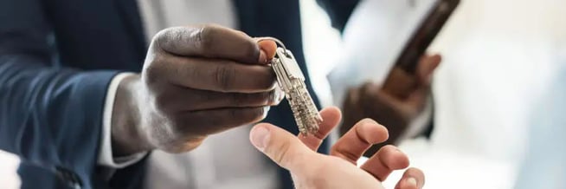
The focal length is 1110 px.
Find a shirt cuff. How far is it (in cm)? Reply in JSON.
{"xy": [107, 134], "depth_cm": 96.3}
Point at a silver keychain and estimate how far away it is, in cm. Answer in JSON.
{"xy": [295, 89], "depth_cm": 80.6}
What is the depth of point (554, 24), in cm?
143.6
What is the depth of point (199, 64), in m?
0.841
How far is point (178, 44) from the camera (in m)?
0.848
